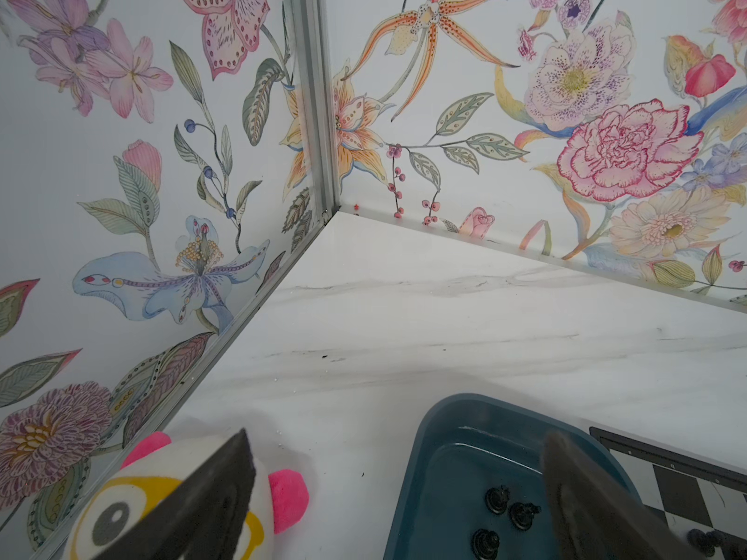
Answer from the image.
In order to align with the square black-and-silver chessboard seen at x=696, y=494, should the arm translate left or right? Right.
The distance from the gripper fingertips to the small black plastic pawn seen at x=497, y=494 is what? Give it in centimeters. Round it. 22 centimeters.
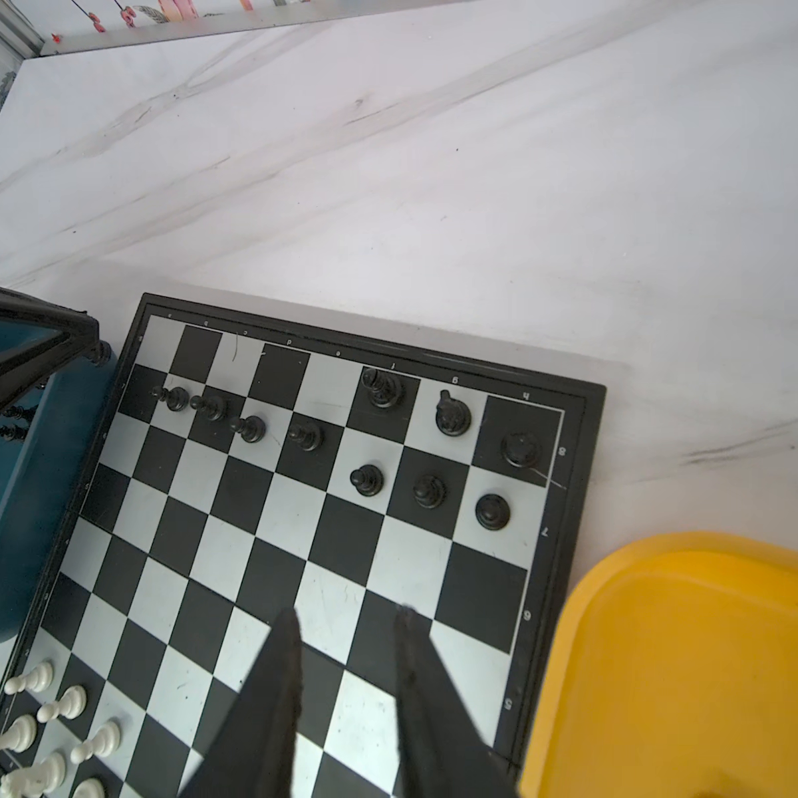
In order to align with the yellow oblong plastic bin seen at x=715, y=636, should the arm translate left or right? Right.
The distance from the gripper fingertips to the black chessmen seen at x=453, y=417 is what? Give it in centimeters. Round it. 14 centimeters.
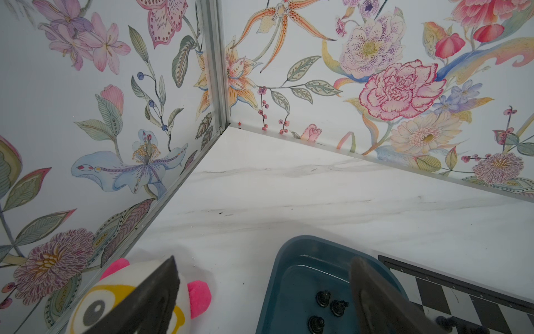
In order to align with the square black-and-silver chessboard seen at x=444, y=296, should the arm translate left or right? Right.
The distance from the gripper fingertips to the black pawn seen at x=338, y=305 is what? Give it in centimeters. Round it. 23 centimeters.
